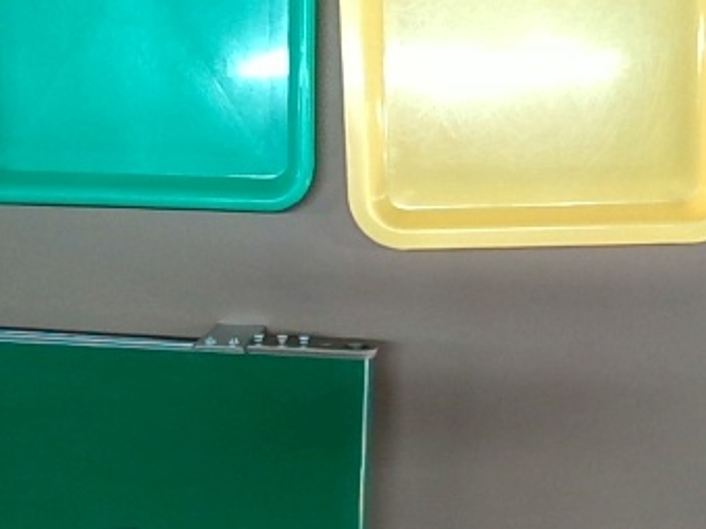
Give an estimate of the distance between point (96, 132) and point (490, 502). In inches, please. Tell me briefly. Roughly 15.1 inches in a straight line.
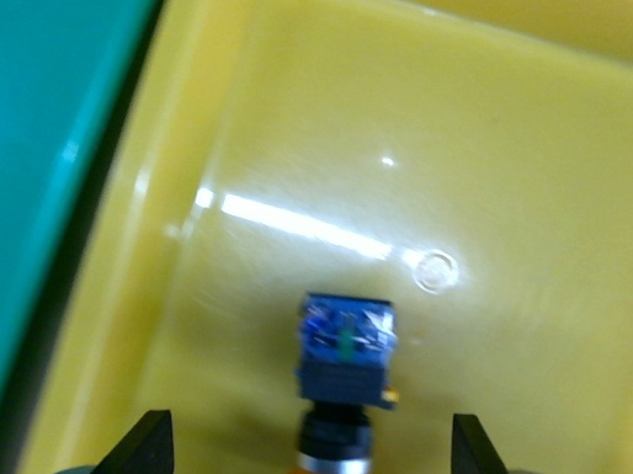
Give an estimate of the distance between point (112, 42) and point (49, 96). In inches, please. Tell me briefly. Roughly 1.8 inches in a straight line.
